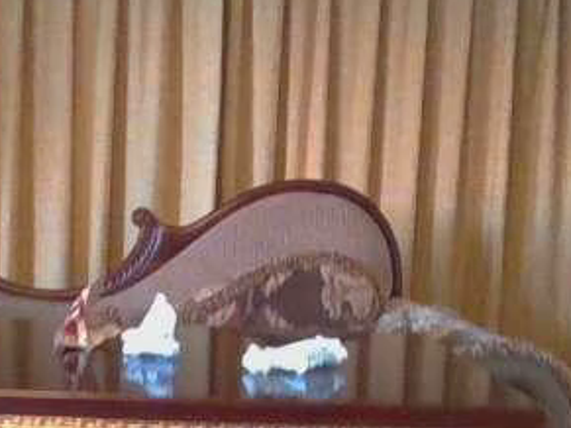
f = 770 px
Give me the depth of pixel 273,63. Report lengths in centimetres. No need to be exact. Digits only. 297
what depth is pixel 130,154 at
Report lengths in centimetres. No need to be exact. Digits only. 288
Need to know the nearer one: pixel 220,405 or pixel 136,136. pixel 220,405
